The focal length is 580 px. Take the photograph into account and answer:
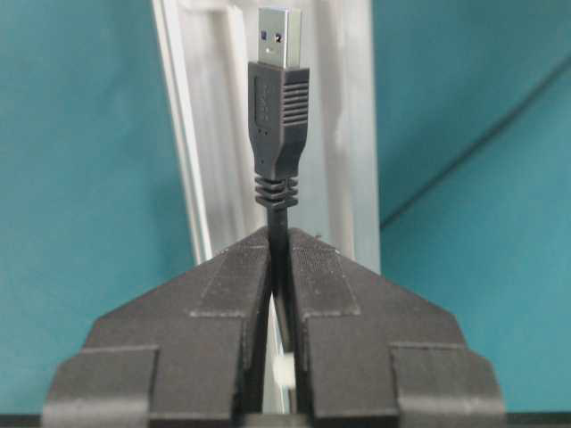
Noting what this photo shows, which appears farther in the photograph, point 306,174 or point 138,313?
point 306,174

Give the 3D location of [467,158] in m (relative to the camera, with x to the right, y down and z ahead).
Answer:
(0.075, -0.026, 0.233)

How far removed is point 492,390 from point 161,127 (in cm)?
13.8

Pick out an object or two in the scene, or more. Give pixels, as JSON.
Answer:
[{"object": "USB cable", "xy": [278, 134]}]

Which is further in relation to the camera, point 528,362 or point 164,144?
point 528,362

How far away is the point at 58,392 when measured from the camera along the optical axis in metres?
0.08

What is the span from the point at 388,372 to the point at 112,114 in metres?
0.13

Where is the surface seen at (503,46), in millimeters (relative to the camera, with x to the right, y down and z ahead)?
(85, -67, 221)

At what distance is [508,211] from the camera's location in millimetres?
248

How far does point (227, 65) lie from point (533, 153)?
0.14 meters

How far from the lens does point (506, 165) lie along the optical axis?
24.0cm

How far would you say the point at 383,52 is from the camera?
206 millimetres

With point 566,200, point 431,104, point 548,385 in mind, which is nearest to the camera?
point 431,104

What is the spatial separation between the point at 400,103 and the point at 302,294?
0.13 meters

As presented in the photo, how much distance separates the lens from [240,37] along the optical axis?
0.560 feet

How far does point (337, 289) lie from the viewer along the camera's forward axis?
10.8cm

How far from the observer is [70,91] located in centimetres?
17.4

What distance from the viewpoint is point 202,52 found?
16.9cm
